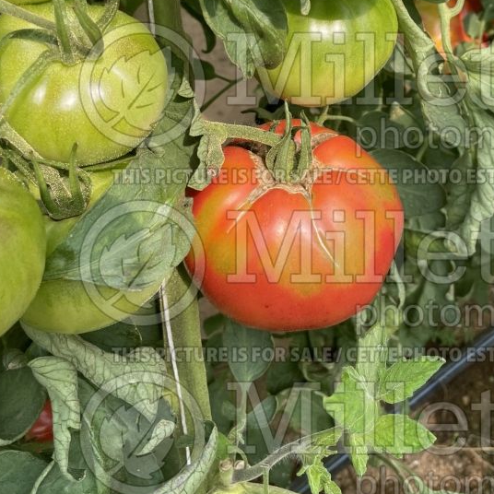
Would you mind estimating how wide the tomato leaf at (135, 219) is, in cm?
About 4.0 cm, judging by the image.
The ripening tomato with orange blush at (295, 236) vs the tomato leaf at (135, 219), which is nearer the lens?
The tomato leaf is nearer the lens.
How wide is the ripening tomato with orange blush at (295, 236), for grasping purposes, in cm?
Maybe 9.9 cm.
